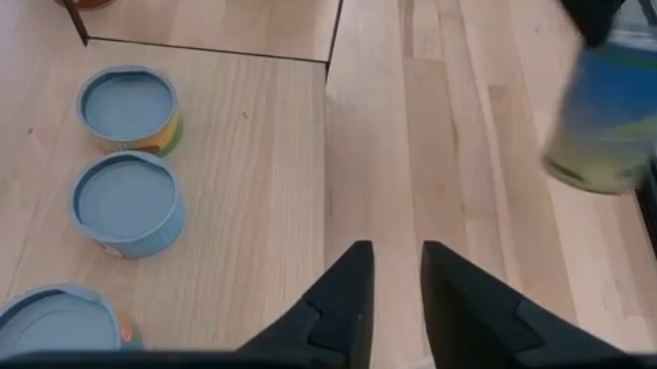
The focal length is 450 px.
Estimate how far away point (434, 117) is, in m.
0.451
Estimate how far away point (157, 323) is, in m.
0.280
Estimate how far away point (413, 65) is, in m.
0.477
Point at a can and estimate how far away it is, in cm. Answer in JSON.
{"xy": [630, 73], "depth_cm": 26.5}
